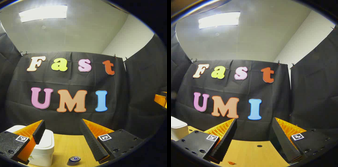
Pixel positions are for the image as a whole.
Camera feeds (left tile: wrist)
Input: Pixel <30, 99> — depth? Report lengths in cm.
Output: Approximately 73.3 cm
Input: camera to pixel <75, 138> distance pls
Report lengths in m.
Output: Approximately 0.574 m
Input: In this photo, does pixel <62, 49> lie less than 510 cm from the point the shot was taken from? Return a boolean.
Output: True
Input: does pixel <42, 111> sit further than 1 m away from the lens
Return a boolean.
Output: False
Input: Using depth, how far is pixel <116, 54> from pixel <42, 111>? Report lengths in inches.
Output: Approximately 79.2 in
